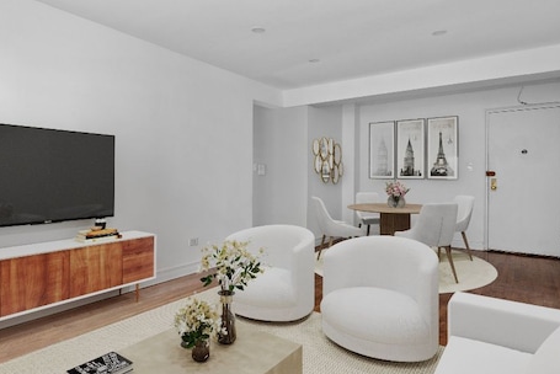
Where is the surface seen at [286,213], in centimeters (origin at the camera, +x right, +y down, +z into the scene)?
(8, 44, 659)

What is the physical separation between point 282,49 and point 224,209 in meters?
2.20

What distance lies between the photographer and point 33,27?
3.08 metres

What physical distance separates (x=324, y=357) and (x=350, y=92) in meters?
4.29

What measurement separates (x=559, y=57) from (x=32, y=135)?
5.48m

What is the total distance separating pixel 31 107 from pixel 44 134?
26 centimetres

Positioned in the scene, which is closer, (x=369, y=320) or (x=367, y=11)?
(x=369, y=320)

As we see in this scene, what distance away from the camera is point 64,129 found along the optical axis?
333cm

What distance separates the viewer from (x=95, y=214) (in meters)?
3.53

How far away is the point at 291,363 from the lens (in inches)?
78.6

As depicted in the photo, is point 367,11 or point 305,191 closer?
point 367,11

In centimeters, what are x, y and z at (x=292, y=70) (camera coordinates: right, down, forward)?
(16, -164, 537)

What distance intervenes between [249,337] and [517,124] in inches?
216

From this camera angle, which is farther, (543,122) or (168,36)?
(543,122)

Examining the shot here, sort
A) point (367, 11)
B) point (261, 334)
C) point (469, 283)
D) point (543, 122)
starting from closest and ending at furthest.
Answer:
point (261, 334) < point (367, 11) < point (469, 283) < point (543, 122)

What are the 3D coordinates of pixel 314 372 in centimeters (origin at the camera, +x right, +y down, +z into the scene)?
(20, 114, 243)

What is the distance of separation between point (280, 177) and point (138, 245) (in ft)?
11.4

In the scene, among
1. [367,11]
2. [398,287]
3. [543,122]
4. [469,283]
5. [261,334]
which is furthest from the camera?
[543,122]

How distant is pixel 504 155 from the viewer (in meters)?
5.99

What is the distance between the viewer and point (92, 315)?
327cm

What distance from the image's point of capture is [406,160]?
22.0ft

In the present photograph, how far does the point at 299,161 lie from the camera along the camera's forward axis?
6.42 m

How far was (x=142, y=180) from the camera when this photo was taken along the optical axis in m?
4.05
